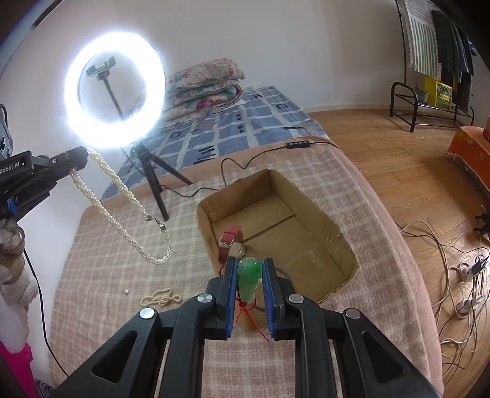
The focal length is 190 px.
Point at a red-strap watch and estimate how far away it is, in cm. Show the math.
Position in the image: (233, 234)
Opposite edges: (218, 254), (241, 228)
Apparent size = √((241 − 218)² + (254 − 228)²) = 35 px
Actual size ≈ 5.6 cm
Depth = focal length × actual size / apparent size = 190 × 5.6 / 35 = 30.4 cm
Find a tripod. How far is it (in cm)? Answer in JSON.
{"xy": [143, 155], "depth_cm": 38.8}
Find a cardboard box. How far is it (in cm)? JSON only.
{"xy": [283, 226], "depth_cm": 34.4}
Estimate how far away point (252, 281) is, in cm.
11.7
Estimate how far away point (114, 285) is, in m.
0.342
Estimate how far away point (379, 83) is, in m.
1.157
